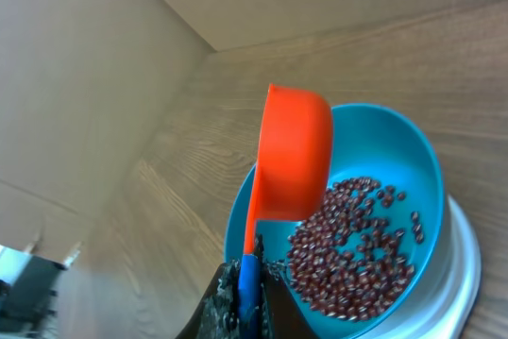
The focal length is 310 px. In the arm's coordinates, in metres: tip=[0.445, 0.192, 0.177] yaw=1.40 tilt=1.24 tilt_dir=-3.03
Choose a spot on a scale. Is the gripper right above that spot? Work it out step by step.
Scale: pixel (431, 315)
Spot straight below the gripper: (367, 330)
Gap right in the picture ≈ 0.014 m
Gap up in the picture ≈ 0.019 m
Picture right, in the arm's axes = (cos(yaw), sin(yaw)) = (cos(1.40), sin(1.40)) = (0.170, 0.985)
Picture up, in the arm's axes = (-sin(yaw), cos(yaw)) = (-0.985, 0.170)
Move = gap right × picture right + gap up × picture up = 0.014 × (0.170, 0.985) + 0.019 × (-0.985, 0.170) = (-0.016, 0.017) m
Goal = tip + move = (0.445, 0.192) + (-0.016, 0.017) = (0.429, 0.209) m
Distance to move = √((-0.016)² + 0.017²) = 0.023 m
Lined up (within 0.02 m)? 0.023 ≥ 0.02, so no
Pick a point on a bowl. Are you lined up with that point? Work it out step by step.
Bowl: pixel (382, 148)
Spot straight below the gripper: (367, 330)
Gap right in the picture ≈ 0.026 m
Gap up in the picture ≈ 0.131 m
Picture right, in the arm's axes = (cos(yaw), sin(yaw)) = (cos(1.40), sin(1.40)) = (0.170, 0.985)
Picture up, in the arm's axes = (-sin(yaw), cos(yaw)) = (-0.985, 0.170)
Move = gap right × picture right + gap up × picture up = 0.026 × (0.170, 0.985) + 0.131 × (-0.985, 0.170) = (-0.125, 0.048) m
Goal = tip + move = (0.445, 0.192) + (-0.125, 0.048) = (0.320, 0.240) m
Distance to move = √((-0.125)² + 0.048²) = 0.134 m
Lined up (within 0.02 m)? 0.134 ≥ 0.02, so no
